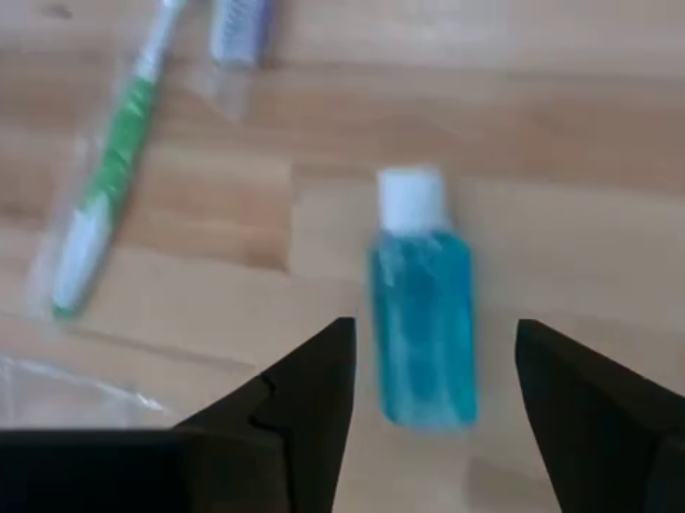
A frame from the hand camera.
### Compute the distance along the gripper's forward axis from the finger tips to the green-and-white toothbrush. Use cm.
9.3 cm.

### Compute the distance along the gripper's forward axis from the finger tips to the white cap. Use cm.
5.0 cm.

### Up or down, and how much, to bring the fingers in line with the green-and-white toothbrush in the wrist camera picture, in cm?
Up: 0.7 cm.

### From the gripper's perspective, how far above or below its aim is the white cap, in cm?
Up: 2.6 cm.

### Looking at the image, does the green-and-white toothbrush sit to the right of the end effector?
No.

